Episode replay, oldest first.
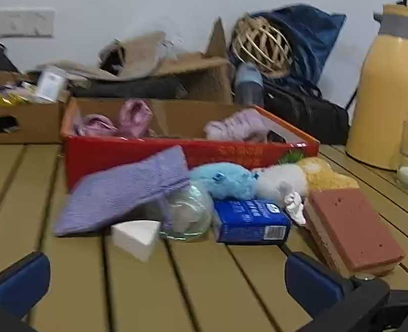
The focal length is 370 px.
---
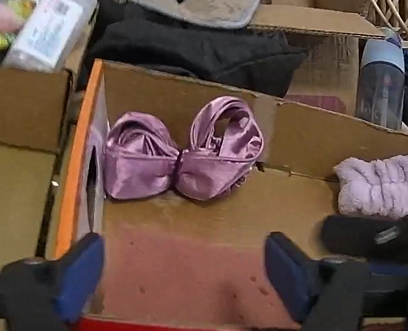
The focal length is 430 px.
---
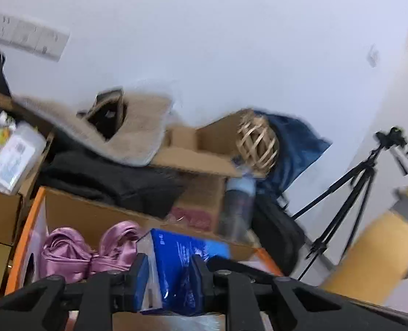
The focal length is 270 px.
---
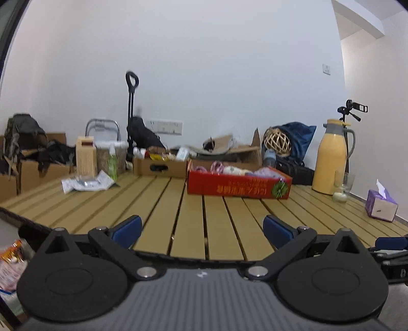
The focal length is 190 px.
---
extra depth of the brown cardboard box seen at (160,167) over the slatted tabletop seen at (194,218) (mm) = 317
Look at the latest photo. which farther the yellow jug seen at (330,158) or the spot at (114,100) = spot at (114,100)
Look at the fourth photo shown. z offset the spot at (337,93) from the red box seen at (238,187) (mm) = 708
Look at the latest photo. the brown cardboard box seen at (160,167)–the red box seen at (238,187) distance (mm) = 324
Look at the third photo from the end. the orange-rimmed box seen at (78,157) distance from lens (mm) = 199
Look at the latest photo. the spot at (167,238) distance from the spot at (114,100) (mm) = 1255
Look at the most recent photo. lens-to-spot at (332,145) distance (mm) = 625
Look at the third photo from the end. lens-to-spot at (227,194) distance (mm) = 334
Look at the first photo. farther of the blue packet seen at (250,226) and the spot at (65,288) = blue packet seen at (250,226)
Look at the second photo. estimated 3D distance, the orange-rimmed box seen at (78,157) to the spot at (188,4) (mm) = 323
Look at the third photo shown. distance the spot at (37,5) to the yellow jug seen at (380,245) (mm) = 1019
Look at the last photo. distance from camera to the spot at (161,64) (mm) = 1193
